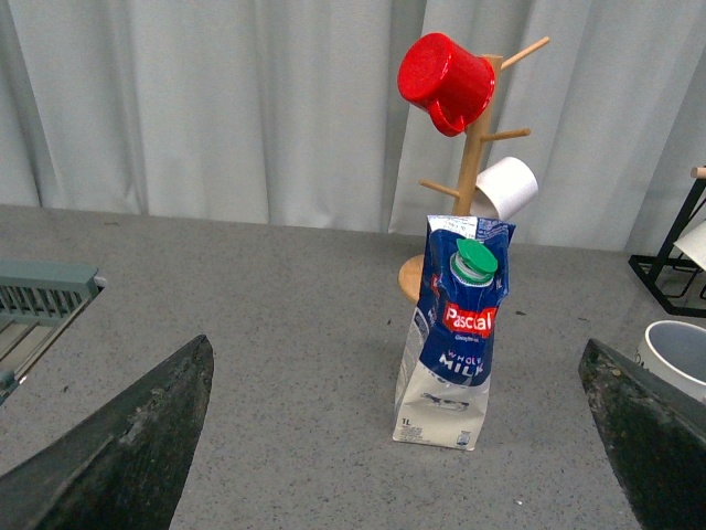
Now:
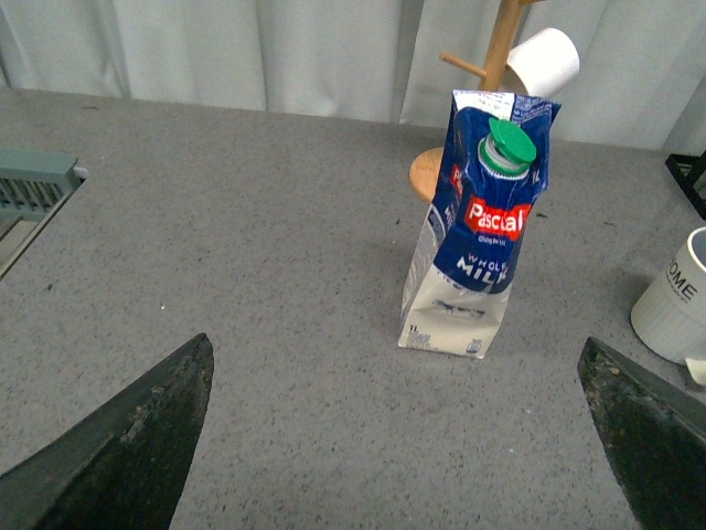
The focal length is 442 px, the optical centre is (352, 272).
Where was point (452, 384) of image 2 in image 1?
[445, 476]
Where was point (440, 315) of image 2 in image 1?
[429, 408]
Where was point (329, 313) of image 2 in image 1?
[327, 409]
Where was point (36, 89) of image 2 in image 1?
[65, 209]
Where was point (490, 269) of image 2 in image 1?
[467, 364]
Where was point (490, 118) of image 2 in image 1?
[457, 238]
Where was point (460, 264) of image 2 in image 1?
[442, 360]
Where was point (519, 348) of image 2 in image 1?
[506, 439]
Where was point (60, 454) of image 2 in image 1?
on the gripper
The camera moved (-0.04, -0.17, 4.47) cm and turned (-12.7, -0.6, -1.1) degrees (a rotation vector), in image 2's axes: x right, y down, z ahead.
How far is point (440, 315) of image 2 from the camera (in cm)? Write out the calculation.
In image 1: (429, 408)
Lens distortion: small
With the camera's turn undone = (429, 408) rotated by (12.7, 0.6, 1.1) degrees = (429, 308)
Parallax in x = 429 − 440 = -11 px
Pixels from centre = 429 − 352 = 77 px
Depth = (focal length × move right − pixels from centre × move ahead) ÷ parallax = (442 × (-0.04) − 77 × 4.47) ÷ (-11) = (-17.68 − 344.19) ÷ (-11) = -361.87 ÷ (-11) = 32.9 cm
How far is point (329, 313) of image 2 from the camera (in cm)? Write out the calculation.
In image 1: (327, 409)
Lens distortion: small
With the camera's turn undone = (327, 409) rotated by (12.7, 0.6, 1.1) degrees = (331, 306)
Parallax in y = 306 − 313 = -7 px, too small to triangulate
Depth by eye ≈ 39.9 cm
